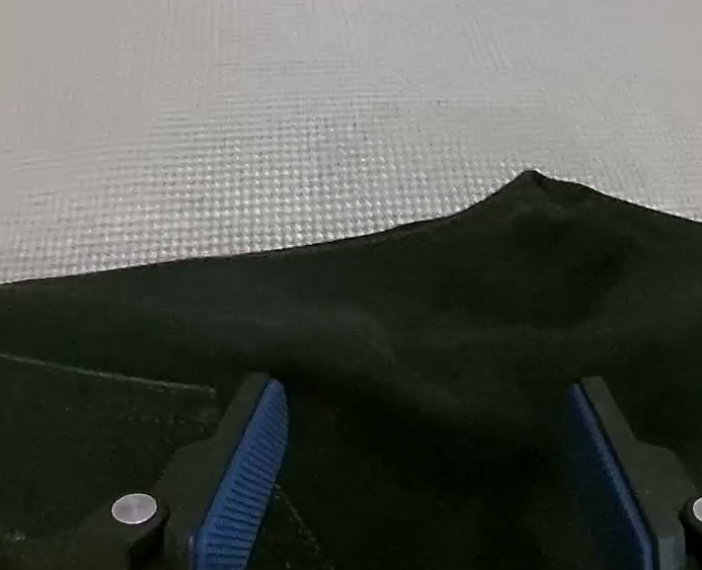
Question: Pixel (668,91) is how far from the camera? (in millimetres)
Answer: It's roughly 233 millimetres from the lens.

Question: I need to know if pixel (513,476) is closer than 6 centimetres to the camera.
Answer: No

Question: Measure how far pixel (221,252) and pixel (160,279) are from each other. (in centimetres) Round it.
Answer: Just about 4 centimetres.

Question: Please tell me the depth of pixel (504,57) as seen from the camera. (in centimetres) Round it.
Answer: 23 centimetres.

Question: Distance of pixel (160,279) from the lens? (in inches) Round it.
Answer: Maybe 6 inches.

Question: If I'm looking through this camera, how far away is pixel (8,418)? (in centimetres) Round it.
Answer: 13 centimetres, roughly.

